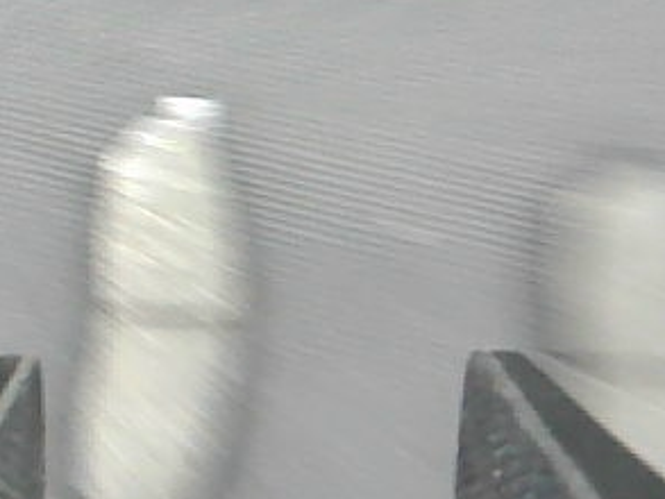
Can you tell how far the point at (144, 486) is from the camera? Roughly is fine. Say it as you would aloud. Eleven inches
Tell me the distance from the viewpoint to the point at (37, 404). Roughly is fine. Say it as you would aloud. Five inches
Estimate depth: the point at (371, 137). Roughly is fine. Say it as you would aloud. Eleven inches
depth from camera for the point at (225, 420)
Roughly is fine. Say it as you would aloud. Eleven inches
5 inches — is the point at (654, 320) closer than that to the camera? No
How far off is the point at (325, 273) from whoever took this picture? Roughly is fine. Say it as you would aloud. Eleven inches
quick q: the point at (110, 148) under 7 inches from the cam? No
What's the straight distance from the point at (37, 404) over to the point at (225, 420)? Roughly is fine. Say it as you would aloud. Seven inches
